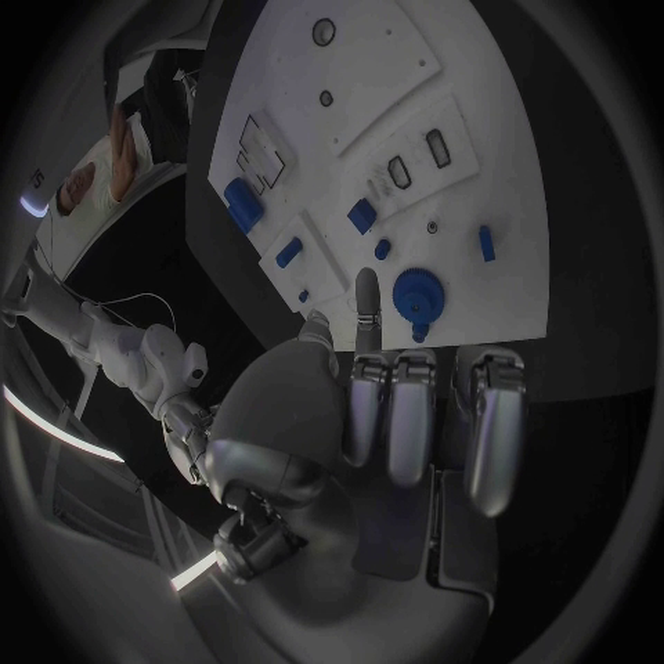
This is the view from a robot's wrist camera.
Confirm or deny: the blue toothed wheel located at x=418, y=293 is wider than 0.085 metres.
no
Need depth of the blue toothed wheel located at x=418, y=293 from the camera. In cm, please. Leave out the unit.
18.2
